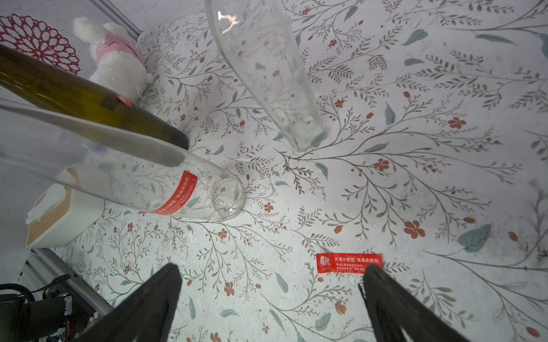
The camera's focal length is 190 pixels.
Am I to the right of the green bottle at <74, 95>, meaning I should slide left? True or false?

true

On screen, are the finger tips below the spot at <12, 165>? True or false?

true

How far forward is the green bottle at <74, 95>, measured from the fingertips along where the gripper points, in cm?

20.3 cm

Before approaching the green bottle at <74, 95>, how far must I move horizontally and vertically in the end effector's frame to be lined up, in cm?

left 26.5 cm; up 5.5 cm

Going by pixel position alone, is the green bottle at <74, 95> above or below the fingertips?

above

